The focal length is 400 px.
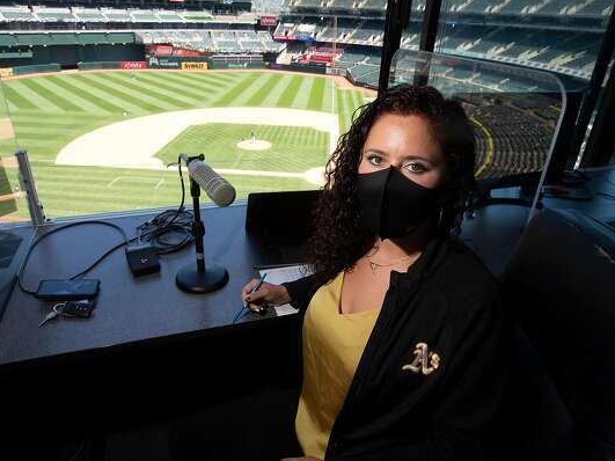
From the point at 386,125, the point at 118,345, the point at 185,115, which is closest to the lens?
the point at 386,125

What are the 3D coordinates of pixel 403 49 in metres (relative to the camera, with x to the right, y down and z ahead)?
(0.63, -1.20, 2.64)

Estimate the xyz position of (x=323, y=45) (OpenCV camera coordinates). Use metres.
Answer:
(0.88, -10.36, 22.26)

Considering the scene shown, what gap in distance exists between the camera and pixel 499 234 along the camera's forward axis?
6.91 ft

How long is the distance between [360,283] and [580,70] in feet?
14.5

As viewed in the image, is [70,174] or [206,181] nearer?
[206,181]

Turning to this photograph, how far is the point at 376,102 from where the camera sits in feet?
3.68

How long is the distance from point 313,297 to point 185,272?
64cm

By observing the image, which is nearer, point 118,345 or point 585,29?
point 118,345

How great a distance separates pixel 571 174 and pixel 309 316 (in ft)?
8.72

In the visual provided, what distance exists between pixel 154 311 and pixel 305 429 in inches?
25.7

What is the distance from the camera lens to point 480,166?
2.36 meters

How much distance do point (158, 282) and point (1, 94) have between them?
113 cm

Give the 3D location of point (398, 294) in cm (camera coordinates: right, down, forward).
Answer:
(21, 15, 93)

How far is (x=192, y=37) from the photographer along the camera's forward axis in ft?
69.0

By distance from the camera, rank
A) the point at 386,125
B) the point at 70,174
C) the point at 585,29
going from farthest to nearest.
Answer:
the point at 70,174
the point at 585,29
the point at 386,125

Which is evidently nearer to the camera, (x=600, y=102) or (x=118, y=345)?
(x=118, y=345)

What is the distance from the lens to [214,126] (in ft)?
39.7

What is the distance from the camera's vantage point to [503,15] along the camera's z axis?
190 inches

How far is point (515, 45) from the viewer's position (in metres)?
5.03

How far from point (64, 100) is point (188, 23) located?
8388 mm

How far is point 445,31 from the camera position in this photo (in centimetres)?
285

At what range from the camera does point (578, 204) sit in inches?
98.4
